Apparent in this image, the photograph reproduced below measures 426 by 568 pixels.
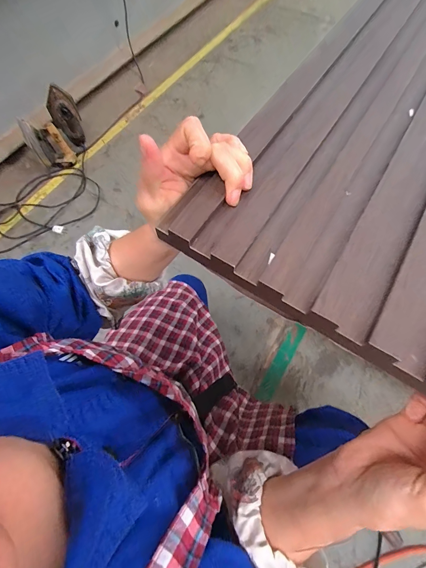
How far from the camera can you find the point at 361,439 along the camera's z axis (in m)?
0.253

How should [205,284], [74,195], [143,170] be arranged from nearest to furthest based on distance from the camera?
[143,170]
[205,284]
[74,195]

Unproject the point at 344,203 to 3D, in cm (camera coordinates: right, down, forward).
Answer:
(11.0, -6.8, 24.5)

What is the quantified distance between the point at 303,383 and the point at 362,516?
0.736 metres

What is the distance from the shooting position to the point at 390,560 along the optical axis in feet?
2.505

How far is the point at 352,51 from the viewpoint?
0.317 m

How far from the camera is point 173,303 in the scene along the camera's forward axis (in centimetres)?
65.8

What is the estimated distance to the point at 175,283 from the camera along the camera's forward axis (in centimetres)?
71.0

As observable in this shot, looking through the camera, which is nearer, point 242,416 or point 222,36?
point 242,416

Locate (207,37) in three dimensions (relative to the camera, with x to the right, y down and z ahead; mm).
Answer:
(-37, -1611, 1844)

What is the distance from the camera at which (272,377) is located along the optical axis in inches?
37.10

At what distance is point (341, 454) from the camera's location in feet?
0.835

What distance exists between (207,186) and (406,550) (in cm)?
104.1

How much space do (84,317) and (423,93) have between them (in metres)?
0.431

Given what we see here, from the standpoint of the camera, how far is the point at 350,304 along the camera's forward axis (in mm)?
201

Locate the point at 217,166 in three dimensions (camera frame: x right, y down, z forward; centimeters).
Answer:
(0.3, -9.3, 22.6)

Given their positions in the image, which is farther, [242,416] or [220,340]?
[220,340]

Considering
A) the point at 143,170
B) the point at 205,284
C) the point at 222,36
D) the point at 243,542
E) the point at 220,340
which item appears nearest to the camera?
the point at 143,170

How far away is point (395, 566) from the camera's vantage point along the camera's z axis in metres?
0.757

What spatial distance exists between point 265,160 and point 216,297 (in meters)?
0.818

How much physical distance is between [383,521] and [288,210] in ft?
0.783

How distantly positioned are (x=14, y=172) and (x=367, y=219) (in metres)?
1.434

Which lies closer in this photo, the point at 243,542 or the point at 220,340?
the point at 243,542
